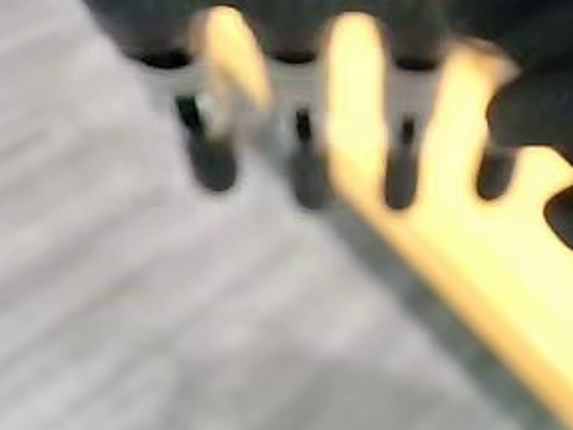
Operator: What depth would a depth sensor at the camera report for the spot at pixel (62, 365) in cm?
Robot: 50.8 centimeters
Operator: Is the spot at pixel (66, 233) farther from the camera than the spot at pixel (60, 393), or is it the other way around?
Robot: the spot at pixel (66, 233)
Operator: Does the camera see the spot at pixel (486, 34) from a shorter distance than the spot at pixel (106, 210)?
Robot: yes
Operator: how far away is the spot at pixel (142, 409) from the camera in this shot
I need it in cm.
Robot: 49.4 centimeters
Operator: depth from camera for the spot at pixel (554, 225)
I need it in cm.
Robot: 7.4 centimeters
